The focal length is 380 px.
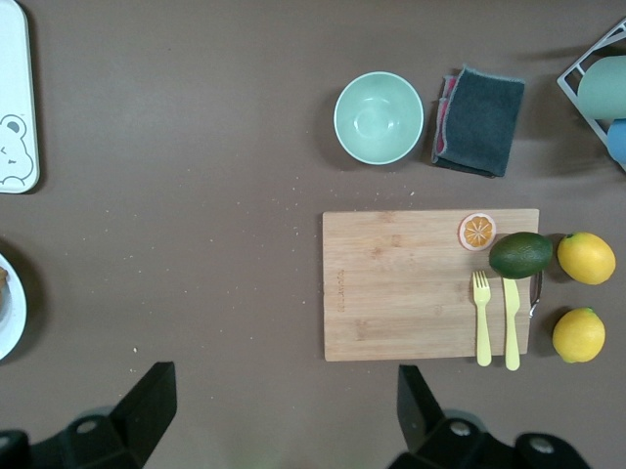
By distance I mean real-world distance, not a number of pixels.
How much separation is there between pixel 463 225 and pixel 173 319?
472 millimetres

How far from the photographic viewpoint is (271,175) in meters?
0.564

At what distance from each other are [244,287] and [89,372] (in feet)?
0.964

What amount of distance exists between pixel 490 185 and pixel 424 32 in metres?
0.243

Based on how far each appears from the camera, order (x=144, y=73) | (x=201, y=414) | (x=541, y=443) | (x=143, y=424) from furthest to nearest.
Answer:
(x=201, y=414) > (x=144, y=73) > (x=143, y=424) > (x=541, y=443)

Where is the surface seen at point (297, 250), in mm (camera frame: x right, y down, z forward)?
(-27, 22, 584)

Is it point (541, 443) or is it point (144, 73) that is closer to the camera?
point (541, 443)

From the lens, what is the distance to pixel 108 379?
24.16 inches

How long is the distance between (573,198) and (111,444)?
0.672 meters

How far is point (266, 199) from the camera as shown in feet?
1.870

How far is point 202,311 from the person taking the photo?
0.598 metres

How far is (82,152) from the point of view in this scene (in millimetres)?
551

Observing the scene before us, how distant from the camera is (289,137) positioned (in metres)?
0.555

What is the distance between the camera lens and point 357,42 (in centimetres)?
53.5

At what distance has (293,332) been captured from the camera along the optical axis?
23.91 inches

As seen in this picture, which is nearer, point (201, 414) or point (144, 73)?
point (144, 73)

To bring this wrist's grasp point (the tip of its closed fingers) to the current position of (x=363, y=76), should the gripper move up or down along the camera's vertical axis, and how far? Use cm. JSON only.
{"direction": "up", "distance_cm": 26.9}

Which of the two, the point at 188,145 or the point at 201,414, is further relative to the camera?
the point at 201,414

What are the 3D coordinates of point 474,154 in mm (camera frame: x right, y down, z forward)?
(225, -115, 532)

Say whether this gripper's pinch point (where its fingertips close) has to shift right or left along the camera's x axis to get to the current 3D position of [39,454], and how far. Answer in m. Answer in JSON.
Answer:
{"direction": "left", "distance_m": 0.063}

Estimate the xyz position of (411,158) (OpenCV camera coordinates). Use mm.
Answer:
(143, -116, 565)

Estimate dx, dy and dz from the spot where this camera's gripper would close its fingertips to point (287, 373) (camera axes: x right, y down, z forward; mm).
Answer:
(-36, 166, 455)

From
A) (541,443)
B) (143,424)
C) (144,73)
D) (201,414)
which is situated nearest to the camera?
(541,443)

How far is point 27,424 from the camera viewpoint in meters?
0.623

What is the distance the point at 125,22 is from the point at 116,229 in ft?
0.964

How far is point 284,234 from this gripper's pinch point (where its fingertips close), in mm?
422

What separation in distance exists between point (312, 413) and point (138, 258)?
1.247 ft
